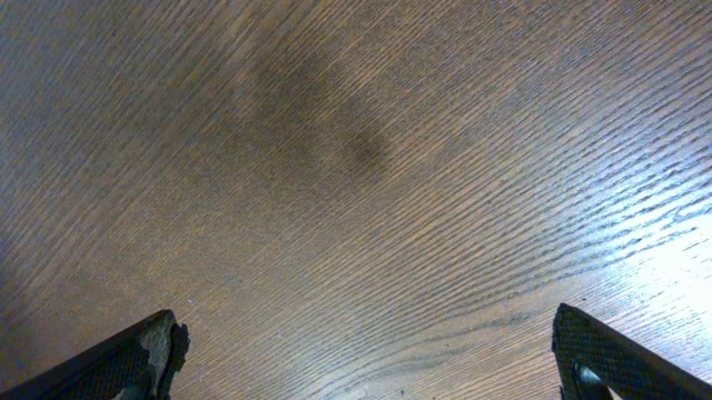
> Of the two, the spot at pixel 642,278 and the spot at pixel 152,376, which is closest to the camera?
The nearer one is the spot at pixel 152,376.
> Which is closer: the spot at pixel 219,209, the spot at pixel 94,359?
The spot at pixel 94,359 is in front.
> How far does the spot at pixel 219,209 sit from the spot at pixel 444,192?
Approximately 11.3 cm.
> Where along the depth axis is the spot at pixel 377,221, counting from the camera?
The spot at pixel 377,221 sits about 17.3 cm away.
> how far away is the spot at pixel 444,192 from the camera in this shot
16.3 cm or so.
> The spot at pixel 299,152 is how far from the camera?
It's about 17.0 cm away.
